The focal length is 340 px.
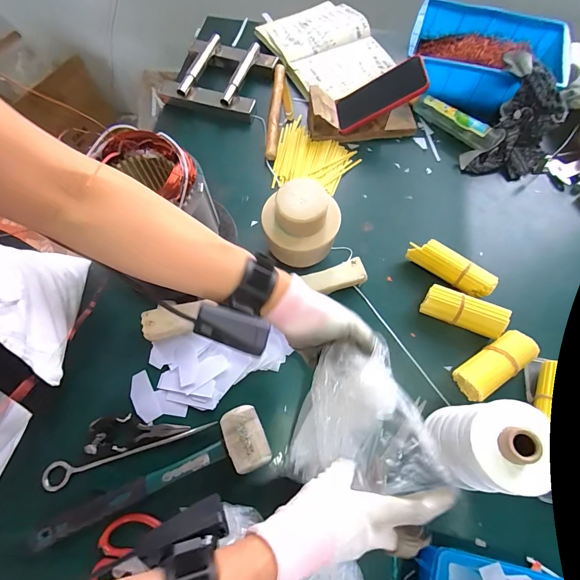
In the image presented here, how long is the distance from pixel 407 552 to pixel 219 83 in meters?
0.79

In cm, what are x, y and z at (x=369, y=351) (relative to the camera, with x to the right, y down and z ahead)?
(8.9, 6.9, 38.5)

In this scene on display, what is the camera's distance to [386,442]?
0.35 meters

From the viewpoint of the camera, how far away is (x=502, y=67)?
637 mm

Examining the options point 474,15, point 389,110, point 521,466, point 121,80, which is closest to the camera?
point 521,466

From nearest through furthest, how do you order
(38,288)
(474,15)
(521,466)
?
(521,466)
(38,288)
(474,15)

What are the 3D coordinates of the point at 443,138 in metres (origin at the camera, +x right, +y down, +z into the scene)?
(0.299, -0.295, 0.666)

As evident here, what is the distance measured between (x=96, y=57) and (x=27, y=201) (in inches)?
58.03

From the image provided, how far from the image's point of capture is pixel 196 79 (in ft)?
2.22

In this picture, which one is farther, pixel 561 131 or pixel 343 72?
pixel 343 72

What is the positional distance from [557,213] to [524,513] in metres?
0.49

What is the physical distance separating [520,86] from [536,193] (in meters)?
0.19

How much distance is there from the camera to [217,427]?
445 millimetres

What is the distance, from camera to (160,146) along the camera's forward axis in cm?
43.3

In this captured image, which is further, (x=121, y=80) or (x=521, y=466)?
(x=121, y=80)

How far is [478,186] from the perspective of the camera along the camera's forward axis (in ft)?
2.05

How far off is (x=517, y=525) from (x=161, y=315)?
52.3cm

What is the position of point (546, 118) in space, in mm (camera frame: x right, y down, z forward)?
(462, -309, 615)

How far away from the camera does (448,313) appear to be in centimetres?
49.4

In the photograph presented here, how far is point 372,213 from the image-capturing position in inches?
23.49

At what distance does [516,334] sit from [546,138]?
1.344ft

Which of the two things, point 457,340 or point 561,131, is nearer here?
point 457,340

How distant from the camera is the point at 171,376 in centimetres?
48.5
